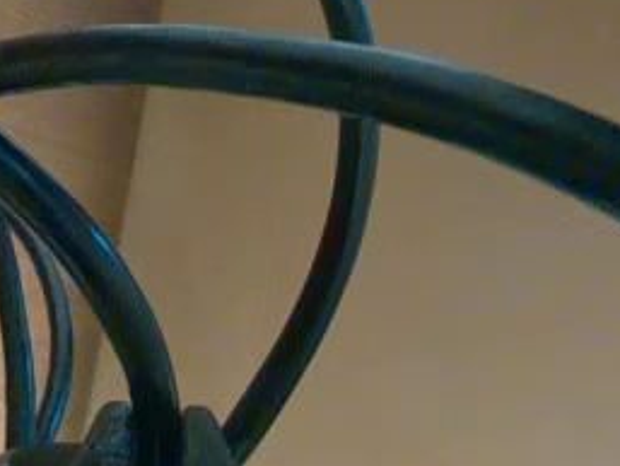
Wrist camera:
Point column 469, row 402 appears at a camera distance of 848 millimeters.
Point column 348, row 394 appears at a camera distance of 865 millimeters.
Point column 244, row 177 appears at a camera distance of 898 millimeters.
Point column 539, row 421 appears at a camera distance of 839 millimeters.
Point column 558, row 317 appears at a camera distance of 843 millimeters.
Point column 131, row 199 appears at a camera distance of 913 millimeters.
